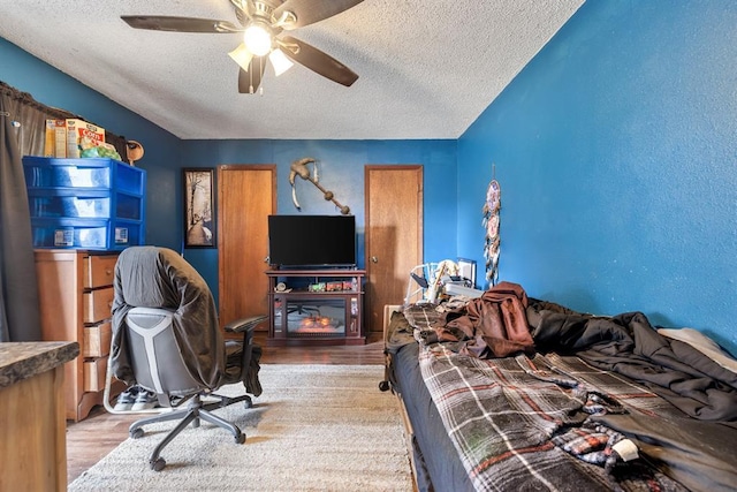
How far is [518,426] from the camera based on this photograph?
699 mm

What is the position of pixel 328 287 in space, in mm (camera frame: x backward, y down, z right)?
(-3270, 469, -449)

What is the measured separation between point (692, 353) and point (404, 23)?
1.90 m

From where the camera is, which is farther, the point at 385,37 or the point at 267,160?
the point at 267,160

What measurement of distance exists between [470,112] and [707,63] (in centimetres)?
197

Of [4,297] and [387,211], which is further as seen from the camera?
[387,211]

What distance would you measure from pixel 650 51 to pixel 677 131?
14.1 inches

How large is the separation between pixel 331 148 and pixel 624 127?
286 cm

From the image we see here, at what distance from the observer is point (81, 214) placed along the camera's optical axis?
195 cm

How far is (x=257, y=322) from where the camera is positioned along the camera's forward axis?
5.77 feet

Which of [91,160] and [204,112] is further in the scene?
[204,112]

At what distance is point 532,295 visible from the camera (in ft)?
6.43

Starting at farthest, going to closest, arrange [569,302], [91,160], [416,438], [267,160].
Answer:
[267,160] > [91,160] > [569,302] > [416,438]

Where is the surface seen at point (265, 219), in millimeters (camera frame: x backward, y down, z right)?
(-3562, -326, -1270)

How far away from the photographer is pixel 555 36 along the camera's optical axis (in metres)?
1.68

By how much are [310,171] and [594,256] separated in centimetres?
296

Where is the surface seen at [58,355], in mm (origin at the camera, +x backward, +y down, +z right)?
(-594, 225, -638)

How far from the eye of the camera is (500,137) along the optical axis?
239 cm

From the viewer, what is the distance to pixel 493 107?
2521mm

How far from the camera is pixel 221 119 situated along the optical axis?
2.98 metres

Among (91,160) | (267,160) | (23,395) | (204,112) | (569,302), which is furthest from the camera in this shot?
(267,160)

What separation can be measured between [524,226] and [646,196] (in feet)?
2.97

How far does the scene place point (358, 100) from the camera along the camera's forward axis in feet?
8.43
